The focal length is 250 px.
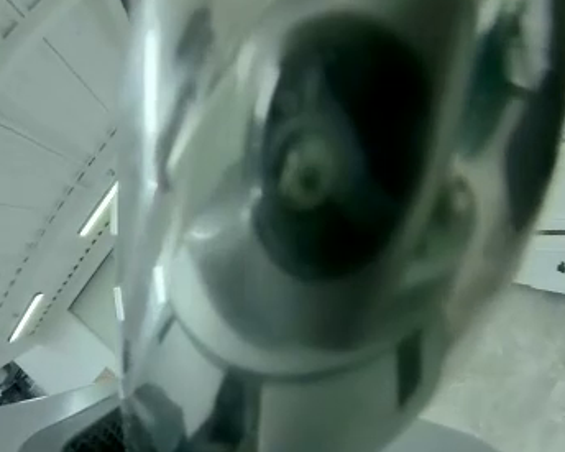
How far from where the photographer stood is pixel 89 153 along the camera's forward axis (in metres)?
2.424

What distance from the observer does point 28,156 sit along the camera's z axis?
151.7 cm

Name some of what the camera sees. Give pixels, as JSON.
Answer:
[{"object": "pale tube", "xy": [326, 184]}]

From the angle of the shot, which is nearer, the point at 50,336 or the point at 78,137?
the point at 78,137

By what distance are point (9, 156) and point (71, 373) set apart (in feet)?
17.862

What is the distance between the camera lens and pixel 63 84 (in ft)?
4.873

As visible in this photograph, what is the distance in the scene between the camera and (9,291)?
2.019 metres

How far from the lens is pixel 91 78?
1747 millimetres

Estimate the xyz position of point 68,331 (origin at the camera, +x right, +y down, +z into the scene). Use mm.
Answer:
(-4636, 2330, 3822)

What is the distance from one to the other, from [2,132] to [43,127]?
0.436 m

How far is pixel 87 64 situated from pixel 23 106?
70.5 centimetres

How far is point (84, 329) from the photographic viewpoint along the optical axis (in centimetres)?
396.1

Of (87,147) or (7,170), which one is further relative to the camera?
(87,147)

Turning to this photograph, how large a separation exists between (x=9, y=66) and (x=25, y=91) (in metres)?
0.407

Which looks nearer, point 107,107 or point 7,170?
point 7,170

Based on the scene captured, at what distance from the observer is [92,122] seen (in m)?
2.161

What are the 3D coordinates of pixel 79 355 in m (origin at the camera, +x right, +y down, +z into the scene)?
(-4.410, 2.950, 3.858)

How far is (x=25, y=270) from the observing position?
2.224 meters
